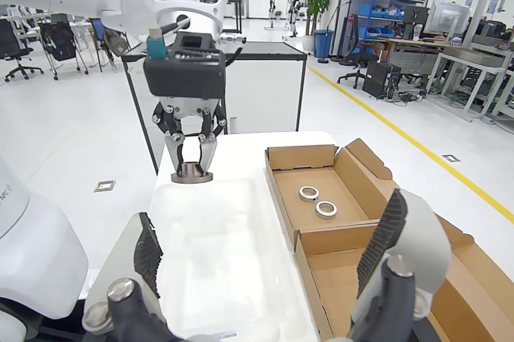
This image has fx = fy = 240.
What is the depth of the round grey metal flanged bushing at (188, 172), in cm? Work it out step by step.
True span ≈ 4.4 cm
Endpoints: (176, 172), (210, 172)
Apparent span = 210 - 176 = 34 px
Depth = focal length × true span / apparent span = 240 × 4.4 / 34 = 31.1 cm
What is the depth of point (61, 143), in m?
2.06
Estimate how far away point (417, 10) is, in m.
3.33
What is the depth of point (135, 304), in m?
0.07
